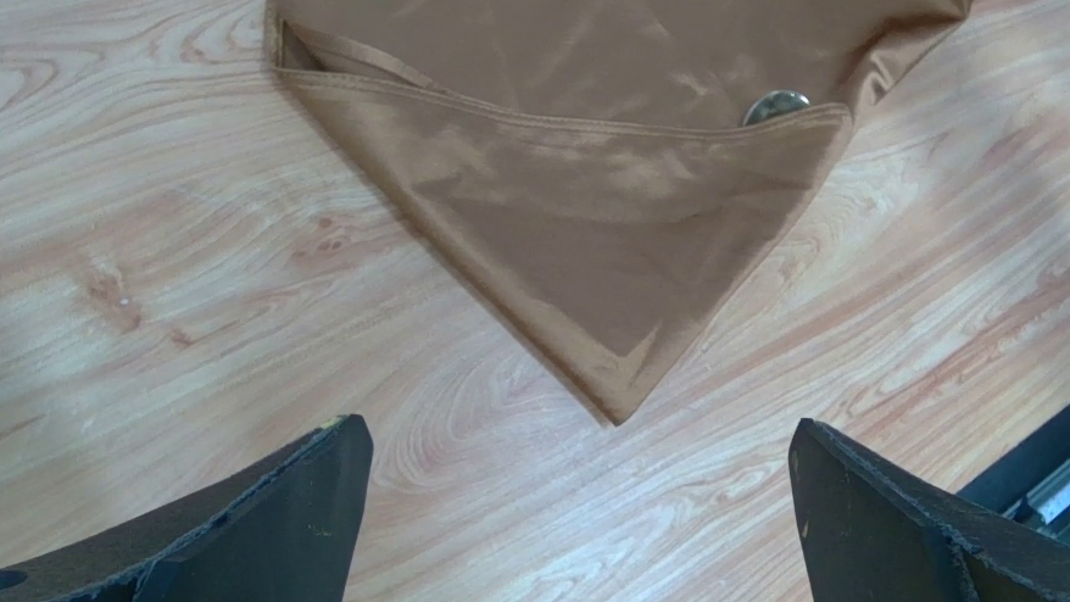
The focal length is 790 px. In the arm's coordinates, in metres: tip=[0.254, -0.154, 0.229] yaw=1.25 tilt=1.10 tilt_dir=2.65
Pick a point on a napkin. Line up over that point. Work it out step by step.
Napkin: at (616, 39)
Spot straight below the gripper: (422, 471)
Offset right in the picture: about 0.090 m
Offset up in the picture: about 0.229 m
Picture right, in the arm's axes = (cos(yaw), sin(yaw)) = (cos(1.25), sin(1.25)) = (0.315, 0.949)
Picture up, in the arm's axes = (-sin(yaw), cos(yaw)) = (-0.949, 0.315)
Move = offset right * picture right + offset up * picture up = 0.090 * (0.315, 0.949) + 0.229 * (-0.949, 0.315) = (-0.189, 0.158) m
New position = tip + move = (0.254, -0.154) + (-0.189, 0.158) = (0.065, 0.004) m
Length of the move = sqrt((-0.189)^2 + 0.158^2) = 0.246 m
Lined up already (within 0.02 m)? 0.246 >= 0.02, so no
